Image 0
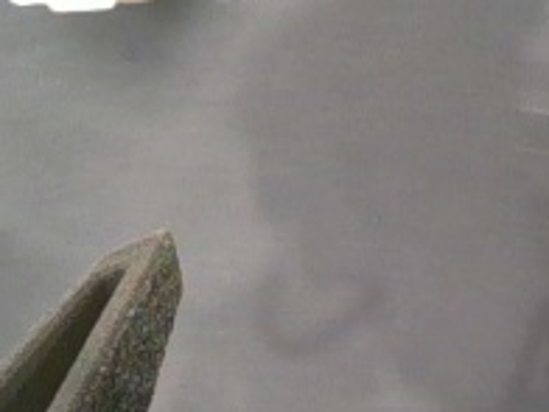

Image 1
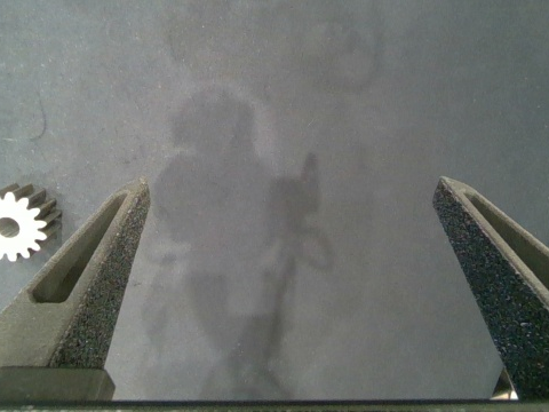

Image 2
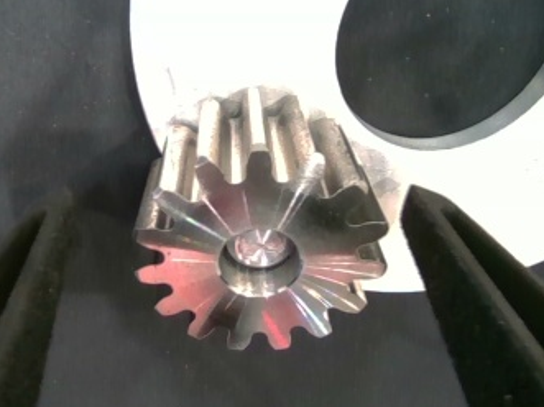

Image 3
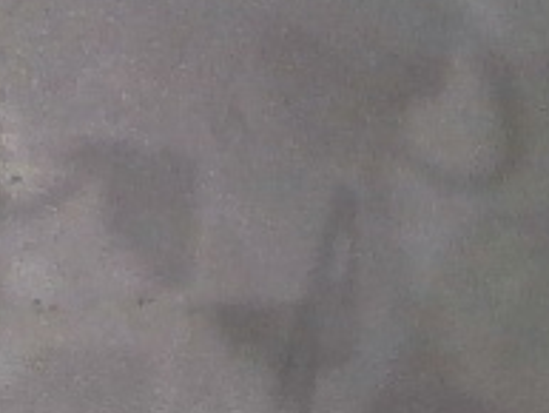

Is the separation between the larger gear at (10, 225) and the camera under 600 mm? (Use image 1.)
yes
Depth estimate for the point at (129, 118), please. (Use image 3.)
The depth is 265 mm.
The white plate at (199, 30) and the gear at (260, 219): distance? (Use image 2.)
Roughly 44 mm in a straight line.
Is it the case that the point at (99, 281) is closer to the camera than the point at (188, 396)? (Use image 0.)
yes
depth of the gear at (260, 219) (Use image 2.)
Depth: 100 mm.
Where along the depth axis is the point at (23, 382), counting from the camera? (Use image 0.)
About 99 mm.
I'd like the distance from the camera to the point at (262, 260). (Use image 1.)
Depth: 320 mm.
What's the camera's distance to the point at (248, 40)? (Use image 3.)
Depth: 259 mm.
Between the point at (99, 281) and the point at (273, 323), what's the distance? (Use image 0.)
roughly 186 mm
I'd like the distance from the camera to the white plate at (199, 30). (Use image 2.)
Its depth is about 113 mm.
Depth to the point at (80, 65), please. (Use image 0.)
284 mm.
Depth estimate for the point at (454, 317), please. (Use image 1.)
Maybe 372 mm.
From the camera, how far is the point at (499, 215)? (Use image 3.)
Looks like 294 mm.
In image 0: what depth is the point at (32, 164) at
About 296 mm from the camera.
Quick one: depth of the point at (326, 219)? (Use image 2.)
I'd estimate 101 mm.
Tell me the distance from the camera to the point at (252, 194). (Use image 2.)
The camera is 97 mm from the point at (252, 194).
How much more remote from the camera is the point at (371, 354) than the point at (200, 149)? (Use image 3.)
42 mm, approximately.
